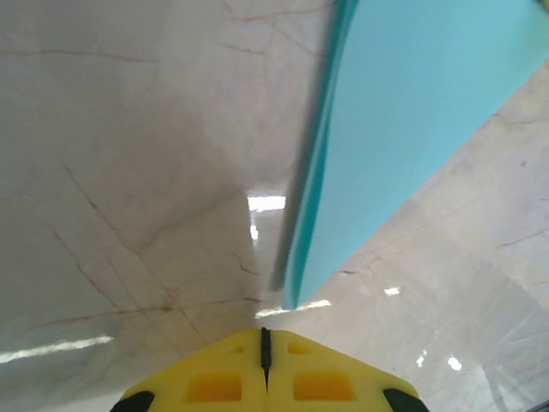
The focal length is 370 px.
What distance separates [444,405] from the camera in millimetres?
187

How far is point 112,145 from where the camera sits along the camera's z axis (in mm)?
59

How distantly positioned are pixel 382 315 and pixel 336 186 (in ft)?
0.19

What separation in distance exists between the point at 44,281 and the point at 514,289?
0.17m

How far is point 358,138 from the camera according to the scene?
8.2 centimetres

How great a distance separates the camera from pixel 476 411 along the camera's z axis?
216mm

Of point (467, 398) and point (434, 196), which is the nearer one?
point (434, 196)

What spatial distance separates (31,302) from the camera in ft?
0.21

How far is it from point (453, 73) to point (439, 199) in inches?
1.39

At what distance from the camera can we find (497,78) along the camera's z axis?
0.303 feet

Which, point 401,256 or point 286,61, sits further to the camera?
point 401,256

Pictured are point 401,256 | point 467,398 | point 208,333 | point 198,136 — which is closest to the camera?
point 198,136

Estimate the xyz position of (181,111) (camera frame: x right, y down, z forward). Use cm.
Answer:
(-1.6, -1.6, 6.2)

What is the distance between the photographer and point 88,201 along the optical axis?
0.06 metres

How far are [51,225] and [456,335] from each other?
0.516ft

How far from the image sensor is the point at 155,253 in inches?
2.85

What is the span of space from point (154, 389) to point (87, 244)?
2.9 cm

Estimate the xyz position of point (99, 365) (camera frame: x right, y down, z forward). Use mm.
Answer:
(-39, 35, 79)

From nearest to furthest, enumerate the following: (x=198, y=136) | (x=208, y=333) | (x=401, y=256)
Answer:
(x=198, y=136), (x=208, y=333), (x=401, y=256)

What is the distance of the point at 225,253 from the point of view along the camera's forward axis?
0.263ft

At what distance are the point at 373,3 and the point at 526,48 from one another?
50 mm

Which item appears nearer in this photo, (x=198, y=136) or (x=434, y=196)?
(x=198, y=136)

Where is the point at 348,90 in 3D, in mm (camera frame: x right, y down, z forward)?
(15, -23, 75)
